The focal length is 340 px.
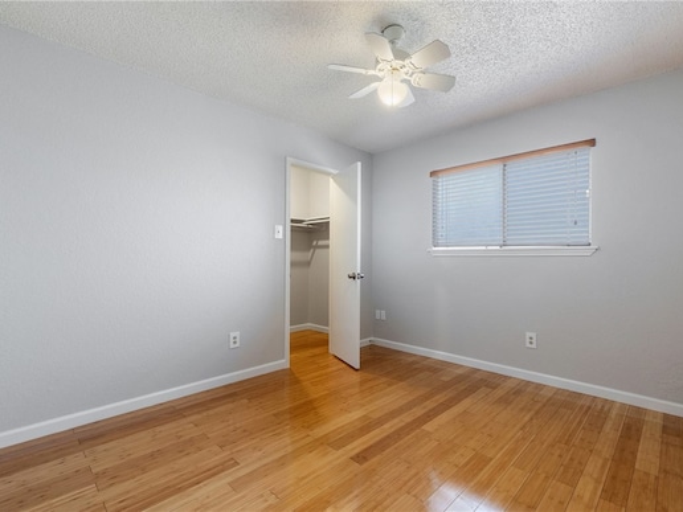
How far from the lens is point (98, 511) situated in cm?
149

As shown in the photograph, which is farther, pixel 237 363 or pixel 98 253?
pixel 237 363

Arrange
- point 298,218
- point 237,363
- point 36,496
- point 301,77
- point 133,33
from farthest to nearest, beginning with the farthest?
point 298,218
point 237,363
point 301,77
point 133,33
point 36,496

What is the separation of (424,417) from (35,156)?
2.87m

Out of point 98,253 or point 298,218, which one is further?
point 298,218

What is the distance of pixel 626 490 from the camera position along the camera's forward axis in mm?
1425

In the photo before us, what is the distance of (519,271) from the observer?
2.84 meters

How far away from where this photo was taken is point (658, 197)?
2144 mm

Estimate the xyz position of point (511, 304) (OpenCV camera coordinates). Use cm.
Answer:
(153, 44, 289)

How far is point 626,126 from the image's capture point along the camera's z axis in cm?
228

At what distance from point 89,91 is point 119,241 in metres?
0.97

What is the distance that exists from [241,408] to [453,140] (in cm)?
304

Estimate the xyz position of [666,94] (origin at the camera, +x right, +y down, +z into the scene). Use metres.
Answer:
(2.23, -1.11, 2.12)

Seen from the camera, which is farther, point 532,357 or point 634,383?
point 532,357

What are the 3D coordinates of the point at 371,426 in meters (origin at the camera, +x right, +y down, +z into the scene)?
(0.20, 1.07, 2.11)

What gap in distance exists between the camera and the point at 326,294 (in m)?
4.86

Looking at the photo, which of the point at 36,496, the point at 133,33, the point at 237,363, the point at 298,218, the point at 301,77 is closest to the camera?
the point at 36,496

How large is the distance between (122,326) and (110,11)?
1.88 m

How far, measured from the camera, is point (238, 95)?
2.83 metres

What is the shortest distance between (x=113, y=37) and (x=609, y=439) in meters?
3.77

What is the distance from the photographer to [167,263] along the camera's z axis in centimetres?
264

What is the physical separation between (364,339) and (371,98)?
2.67m

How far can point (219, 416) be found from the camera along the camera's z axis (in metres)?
2.34
